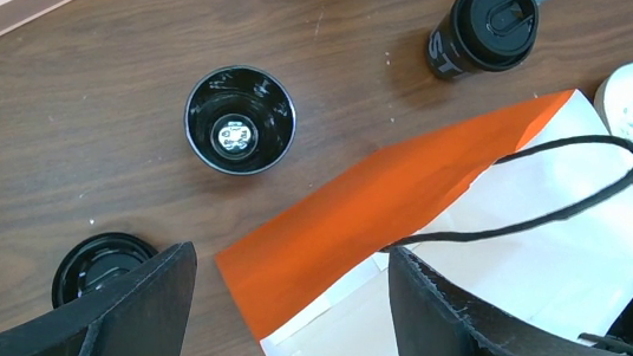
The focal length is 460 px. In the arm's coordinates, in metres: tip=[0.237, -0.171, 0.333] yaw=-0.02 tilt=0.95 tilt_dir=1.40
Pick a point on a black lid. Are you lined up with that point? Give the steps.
Black lid: at (108, 256)
Spot straight below the gripper: (234, 230)
Offset right in the image ≈ -0.113 m
Offset up in the image ≈ -0.021 m
Image right, in the arm's axes = (cos(yaw), sin(yaw)) = (cos(-0.02), sin(-0.02)) = (1.000, -0.020)
Image up, in the arm's axes = (-sin(yaw), cos(yaw)) = (0.020, 1.000)
Move = offset right · image right + offset up · image up = -0.113 · (1.000, -0.020) + (-0.021) · (0.020, 1.000) = (-0.113, -0.019) m
New position = tip + move = (0.237, -0.171) + (-0.113, -0.019) = (0.124, -0.190) m
Length of the move = √((-0.113)² + (-0.019)²) = 0.115 m
Lined up (within 0.02 m)? 0.115 ≥ 0.02, so no
